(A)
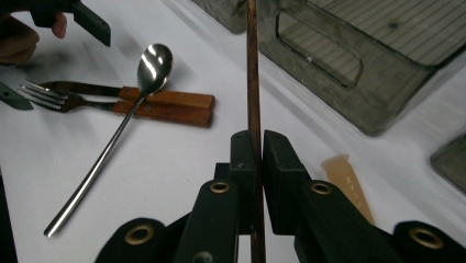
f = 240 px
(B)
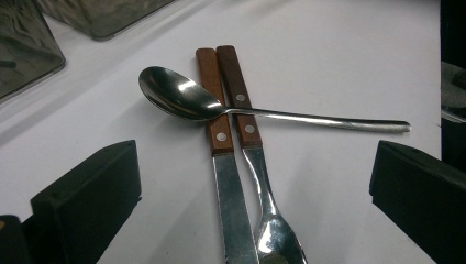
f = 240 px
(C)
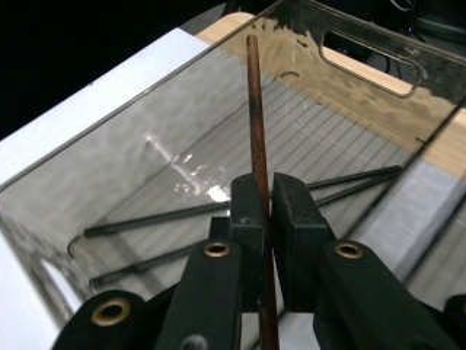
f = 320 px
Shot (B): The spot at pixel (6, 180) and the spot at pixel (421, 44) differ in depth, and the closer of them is the spot at pixel (6, 180).
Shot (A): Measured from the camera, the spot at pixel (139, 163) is 202 mm away.
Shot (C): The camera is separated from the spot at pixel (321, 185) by 237 mm.
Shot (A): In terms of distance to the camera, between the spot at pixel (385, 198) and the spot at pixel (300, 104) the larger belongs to the spot at pixel (300, 104).
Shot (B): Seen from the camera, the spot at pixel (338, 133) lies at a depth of 166 mm.
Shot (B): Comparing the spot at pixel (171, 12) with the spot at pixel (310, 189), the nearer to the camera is the spot at pixel (310, 189).
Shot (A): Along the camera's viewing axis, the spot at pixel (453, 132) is 184 mm out.
